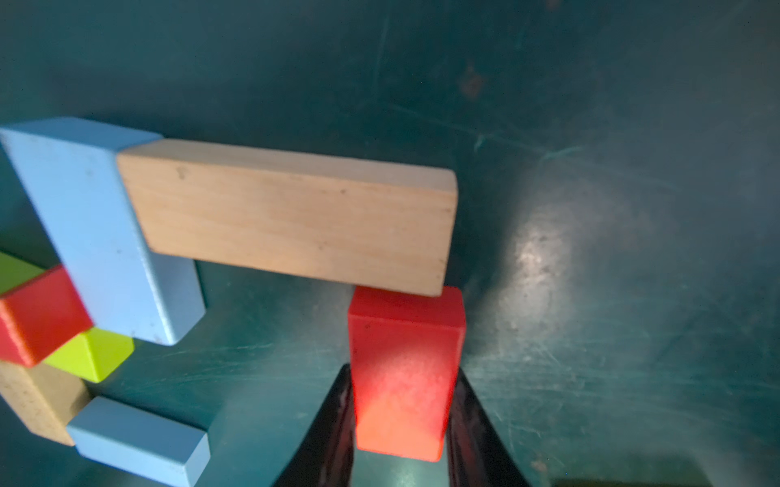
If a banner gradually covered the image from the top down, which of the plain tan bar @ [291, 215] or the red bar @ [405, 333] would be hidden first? the plain tan bar
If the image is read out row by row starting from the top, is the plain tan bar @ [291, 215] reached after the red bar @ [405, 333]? no
